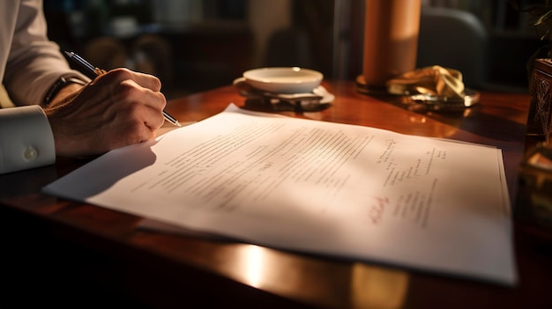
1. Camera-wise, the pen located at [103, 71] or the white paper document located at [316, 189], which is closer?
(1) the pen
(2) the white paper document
(2) the white paper document
